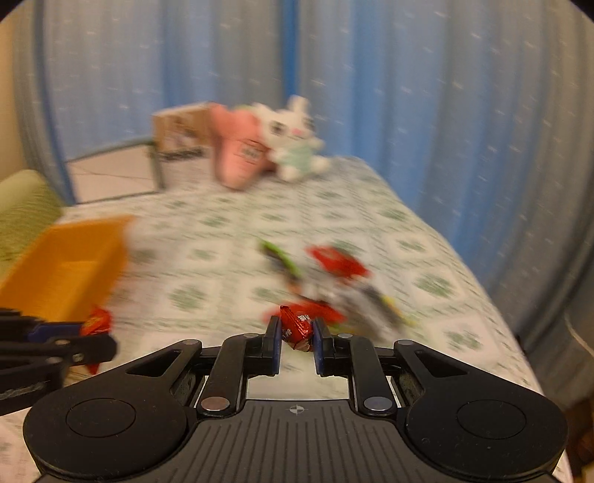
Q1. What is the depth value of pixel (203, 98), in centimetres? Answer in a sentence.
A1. Pixel (203, 98) sits 75.8 cm from the camera.

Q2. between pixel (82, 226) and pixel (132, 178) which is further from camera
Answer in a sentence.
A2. Of the pair pixel (82, 226) and pixel (132, 178), the one farther out is pixel (132, 178).

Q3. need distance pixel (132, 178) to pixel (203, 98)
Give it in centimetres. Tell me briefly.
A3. Straight-line distance, pixel (132, 178) to pixel (203, 98): 39.1 cm.

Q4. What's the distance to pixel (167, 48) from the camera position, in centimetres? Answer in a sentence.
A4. The distance from the camera to pixel (167, 48) is 68.2 cm.

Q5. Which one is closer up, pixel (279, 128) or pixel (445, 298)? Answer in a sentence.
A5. In the depth comparison of pixel (279, 128) and pixel (445, 298), the closer one is pixel (445, 298).

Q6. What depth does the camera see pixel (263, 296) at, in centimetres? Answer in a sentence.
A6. The distance between the camera and pixel (263, 296) comes out to 31.2 cm.

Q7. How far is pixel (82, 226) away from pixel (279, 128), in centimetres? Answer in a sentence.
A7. From pixel (82, 226) to pixel (279, 128) it is 41.7 cm.

